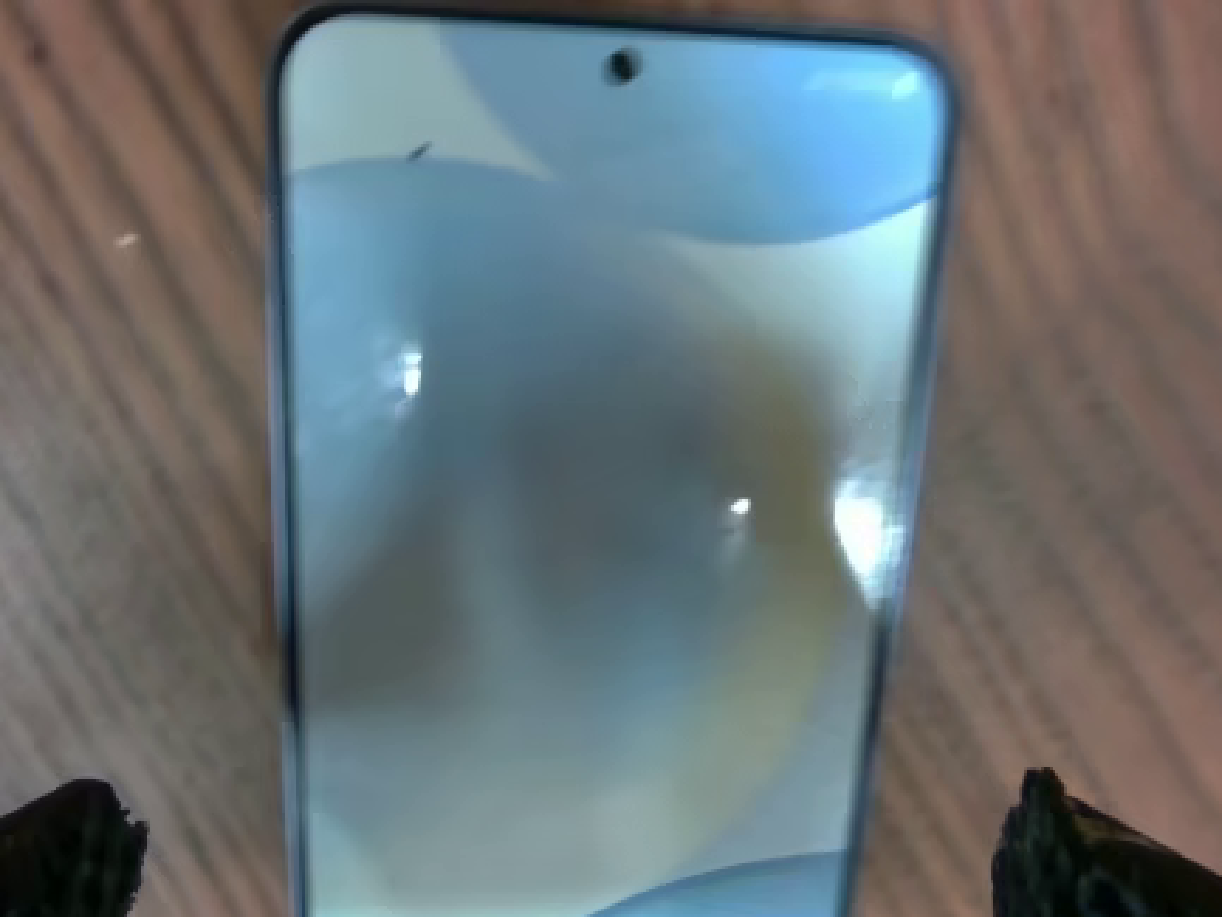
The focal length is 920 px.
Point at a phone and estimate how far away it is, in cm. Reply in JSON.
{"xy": [611, 210], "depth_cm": 10.1}
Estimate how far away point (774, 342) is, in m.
0.106
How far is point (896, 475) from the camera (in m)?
0.111
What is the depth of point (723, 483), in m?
0.110
